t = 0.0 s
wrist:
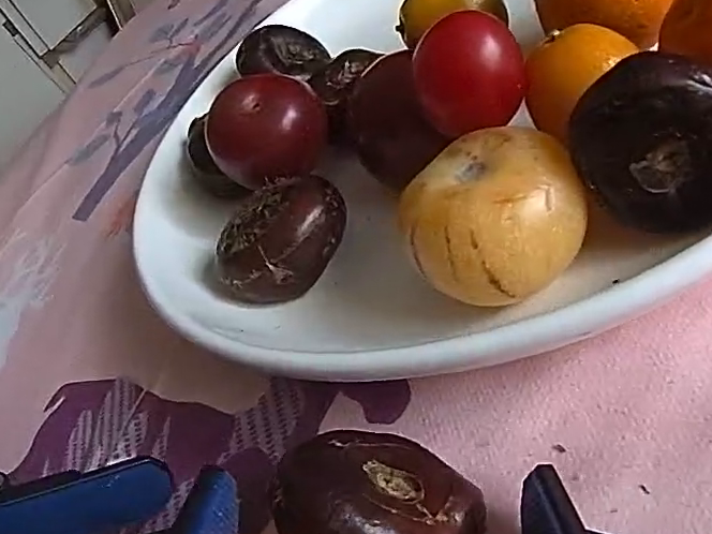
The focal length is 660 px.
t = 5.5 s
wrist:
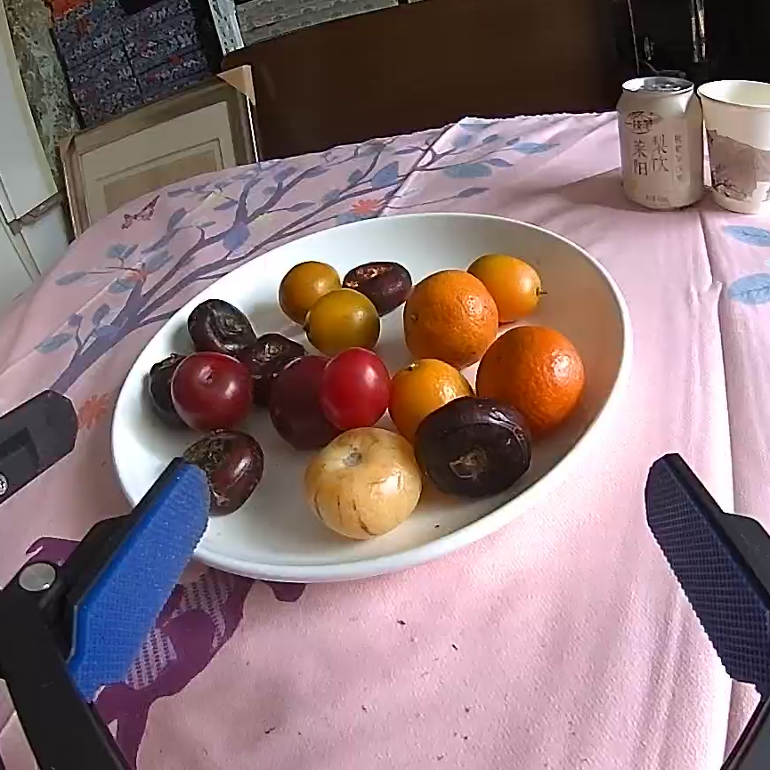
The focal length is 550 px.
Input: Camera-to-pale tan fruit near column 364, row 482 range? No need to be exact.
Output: 18cm
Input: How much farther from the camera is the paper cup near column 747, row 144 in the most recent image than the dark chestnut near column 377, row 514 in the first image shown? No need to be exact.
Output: 19cm
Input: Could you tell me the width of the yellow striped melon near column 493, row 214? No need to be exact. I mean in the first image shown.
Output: 4cm
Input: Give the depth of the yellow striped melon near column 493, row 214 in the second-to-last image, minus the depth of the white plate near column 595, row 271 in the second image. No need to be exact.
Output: -14cm
